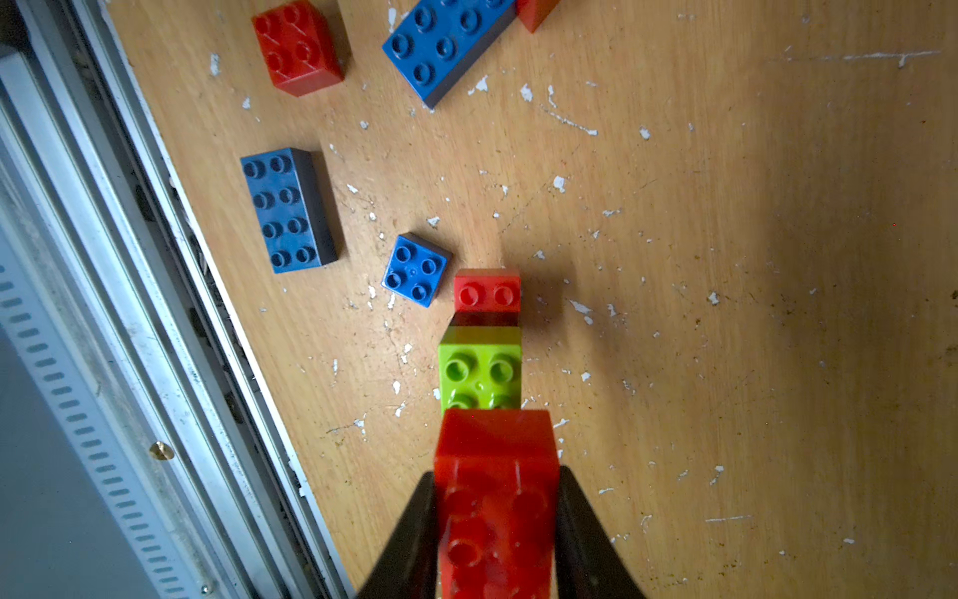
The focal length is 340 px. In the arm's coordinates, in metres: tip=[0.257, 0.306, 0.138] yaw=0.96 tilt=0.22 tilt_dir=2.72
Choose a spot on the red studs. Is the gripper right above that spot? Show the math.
Red studs: at (487, 295)
Where the gripper would land: (487, 488)
Offset right in the image ≈ -0.003 m
Offset up in the image ≈ 0.036 m
Image right, in the arm's axes = (cos(yaw), sin(yaw)) = (cos(0.96), sin(0.96)) = (0.574, 0.819)
Image up, in the arm's axes = (-sin(yaw), cos(yaw)) = (-0.819, 0.574)
Move = offset right × image right + offset up × image up = -0.003 × (0.574, 0.819) + 0.036 × (-0.819, 0.574) = (-0.031, 0.018) m
Goal = tip + move = (0.257, 0.306) + (-0.031, 0.018) = (0.226, 0.324) m
Distance to move = √((-0.031)² + 0.018²) = 0.036 m
Lined up (within 0.02 m)? 0.036 ≥ 0.02, so no
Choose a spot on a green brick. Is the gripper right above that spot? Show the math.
Green brick: at (480, 363)
Where the gripper would land: (487, 488)
Offset right in the image ≈ -0.004 m
Offset up in the image ≈ 0.020 m
Image right, in the arm's axes = (cos(yaw), sin(yaw)) = (cos(0.96), sin(0.96)) = (0.574, 0.819)
Image up, in the arm's axes = (-sin(yaw), cos(yaw)) = (-0.819, 0.574)
Move = offset right × image right + offset up × image up = -0.004 × (0.574, 0.819) + 0.020 × (-0.819, 0.574) = (-0.019, 0.008) m
Goal = tip + move = (0.257, 0.306) + (-0.019, 0.008) = (0.238, 0.314) m
Distance to move = √((-0.019)² + 0.008²) = 0.021 m
Lined up (within 0.02 m)? 0.021 ≥ 0.02, so no
